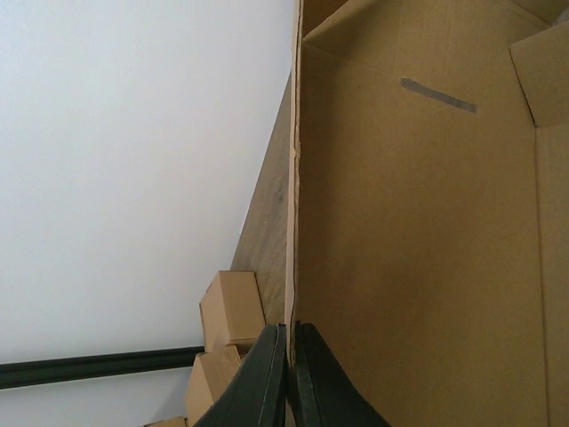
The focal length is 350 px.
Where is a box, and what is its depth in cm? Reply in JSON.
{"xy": [229, 306], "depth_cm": 50.9}
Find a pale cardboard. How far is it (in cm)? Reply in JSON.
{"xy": [214, 369], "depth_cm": 44.5}
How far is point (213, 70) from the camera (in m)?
0.518
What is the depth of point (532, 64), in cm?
19.4
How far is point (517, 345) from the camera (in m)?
0.190
